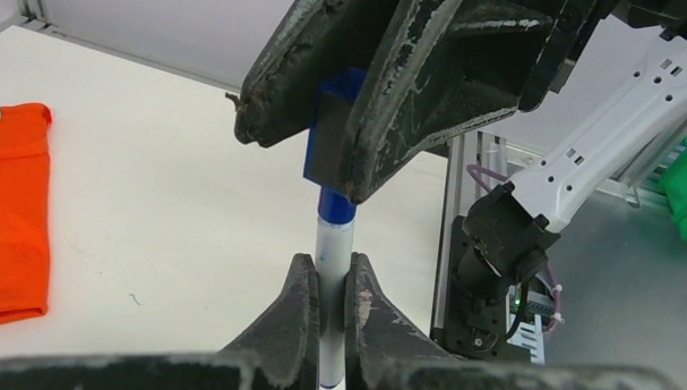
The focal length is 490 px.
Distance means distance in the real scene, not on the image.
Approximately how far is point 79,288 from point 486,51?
0.485 meters

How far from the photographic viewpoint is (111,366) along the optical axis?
3.5 cm

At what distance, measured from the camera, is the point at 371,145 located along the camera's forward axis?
0.259ft

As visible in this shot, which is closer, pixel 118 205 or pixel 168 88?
pixel 118 205

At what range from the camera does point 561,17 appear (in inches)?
4.85

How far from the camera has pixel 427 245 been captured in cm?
62.2

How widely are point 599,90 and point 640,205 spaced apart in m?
0.201

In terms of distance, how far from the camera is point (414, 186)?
2.258 ft

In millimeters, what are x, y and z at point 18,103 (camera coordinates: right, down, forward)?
(-424, -119, 632)

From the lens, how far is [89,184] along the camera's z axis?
1.879 ft

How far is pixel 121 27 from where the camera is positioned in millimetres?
805

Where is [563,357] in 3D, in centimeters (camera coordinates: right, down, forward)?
(24.8, 18.4, 55.0)

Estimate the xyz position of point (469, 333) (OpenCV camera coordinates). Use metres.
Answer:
(0.137, 0.152, 0.533)

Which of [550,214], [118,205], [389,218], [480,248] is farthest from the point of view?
[389,218]

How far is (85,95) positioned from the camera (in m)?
0.668

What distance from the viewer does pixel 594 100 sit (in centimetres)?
72.3

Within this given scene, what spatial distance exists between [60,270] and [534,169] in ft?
1.588

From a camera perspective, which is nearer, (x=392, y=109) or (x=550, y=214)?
(x=392, y=109)

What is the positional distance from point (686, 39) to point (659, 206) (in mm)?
451

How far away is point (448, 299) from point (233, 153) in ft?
1.096

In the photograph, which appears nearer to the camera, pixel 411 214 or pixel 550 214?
pixel 550 214

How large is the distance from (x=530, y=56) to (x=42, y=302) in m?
0.485

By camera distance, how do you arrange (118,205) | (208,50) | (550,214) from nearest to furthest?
(550,214) < (118,205) < (208,50)
